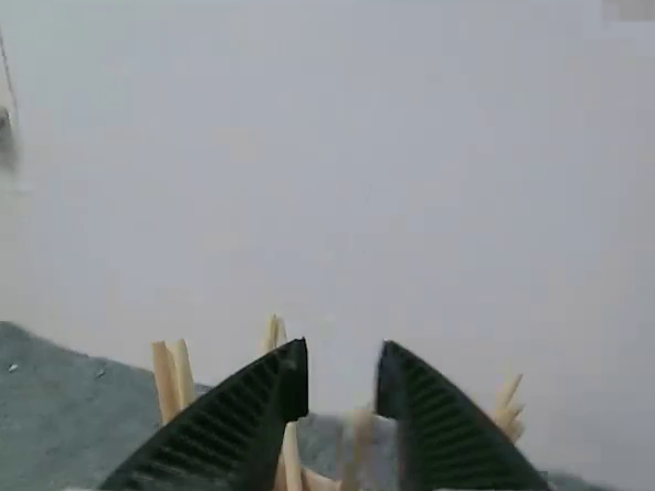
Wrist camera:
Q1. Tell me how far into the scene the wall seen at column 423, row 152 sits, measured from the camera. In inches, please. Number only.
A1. 13.6

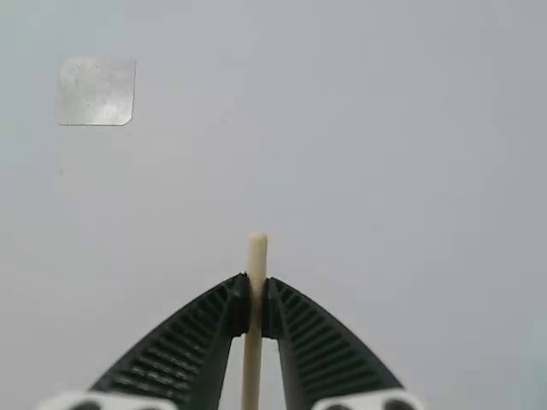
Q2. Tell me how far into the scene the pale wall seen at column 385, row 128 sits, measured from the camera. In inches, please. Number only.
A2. 11.4

